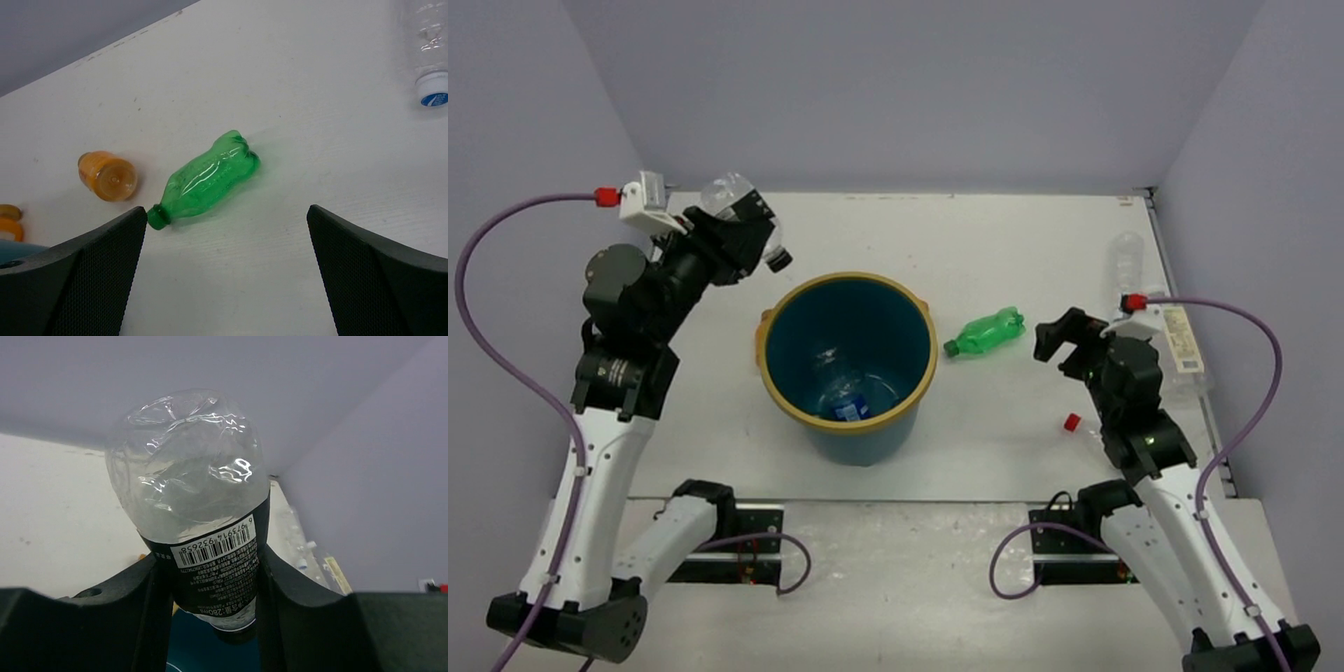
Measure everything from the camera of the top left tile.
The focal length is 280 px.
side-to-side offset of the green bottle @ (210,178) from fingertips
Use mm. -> 22 mm left
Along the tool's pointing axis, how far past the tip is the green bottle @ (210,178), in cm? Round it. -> approximately 12 cm
